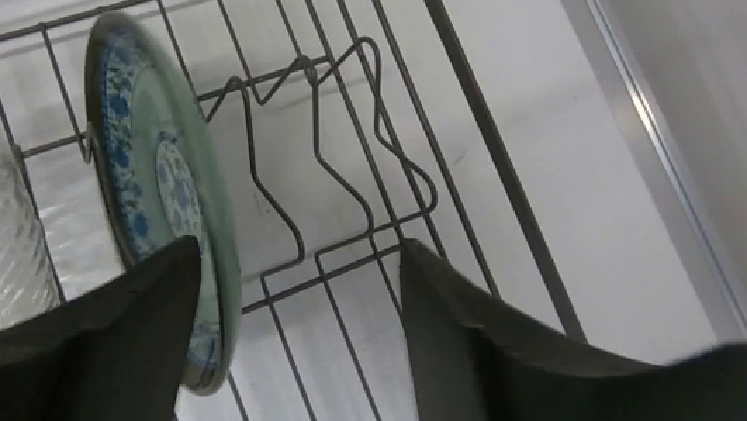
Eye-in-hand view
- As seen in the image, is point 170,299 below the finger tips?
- Yes.
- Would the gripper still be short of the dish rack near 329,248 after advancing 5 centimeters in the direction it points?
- Yes.
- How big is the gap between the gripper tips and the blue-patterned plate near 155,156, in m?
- approx 0.102 meters
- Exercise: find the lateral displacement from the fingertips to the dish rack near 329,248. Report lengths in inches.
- 0.4 inches to the right.
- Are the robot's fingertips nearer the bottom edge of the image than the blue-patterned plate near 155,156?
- Yes.
